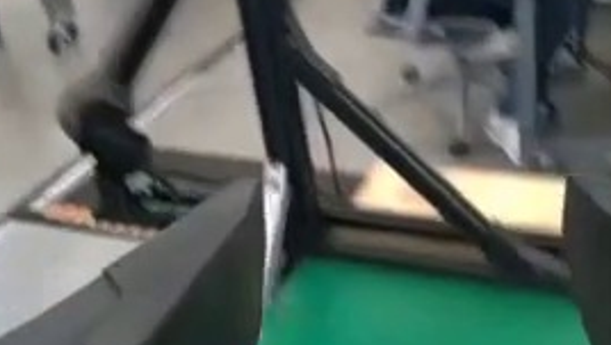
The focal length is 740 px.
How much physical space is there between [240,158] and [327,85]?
6.845 ft

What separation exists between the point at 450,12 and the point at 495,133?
426 mm

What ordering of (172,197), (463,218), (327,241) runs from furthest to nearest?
1. (172,197)
2. (327,241)
3. (463,218)

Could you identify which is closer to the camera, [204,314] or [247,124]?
[204,314]

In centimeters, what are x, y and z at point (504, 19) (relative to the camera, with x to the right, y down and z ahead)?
(63.9, -48.8, 229.4)

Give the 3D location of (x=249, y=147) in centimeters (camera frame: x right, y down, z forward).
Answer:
(-20.8, -10.0, 280.9)

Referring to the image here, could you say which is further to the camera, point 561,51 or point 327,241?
point 561,51

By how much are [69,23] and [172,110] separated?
1138 mm

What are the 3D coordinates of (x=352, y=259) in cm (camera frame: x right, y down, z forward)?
(4.8, 8.5, 75.2)

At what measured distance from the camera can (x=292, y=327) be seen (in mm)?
690

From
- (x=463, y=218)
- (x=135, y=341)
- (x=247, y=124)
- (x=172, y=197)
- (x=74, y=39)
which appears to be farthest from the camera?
(x=74, y=39)

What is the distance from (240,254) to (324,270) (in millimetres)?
668

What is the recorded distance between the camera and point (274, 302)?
2.368ft

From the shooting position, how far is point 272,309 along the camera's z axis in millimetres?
717

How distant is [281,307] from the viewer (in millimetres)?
717

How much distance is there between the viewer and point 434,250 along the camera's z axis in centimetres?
72.6

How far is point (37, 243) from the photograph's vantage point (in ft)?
7.869

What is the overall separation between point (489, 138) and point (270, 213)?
6.019ft

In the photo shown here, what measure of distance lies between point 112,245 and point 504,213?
5.714 ft

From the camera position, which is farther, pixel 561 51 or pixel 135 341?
pixel 561 51

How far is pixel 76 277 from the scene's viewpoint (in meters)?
2.209

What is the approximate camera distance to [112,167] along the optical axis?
33.74 inches

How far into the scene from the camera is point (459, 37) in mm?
2475
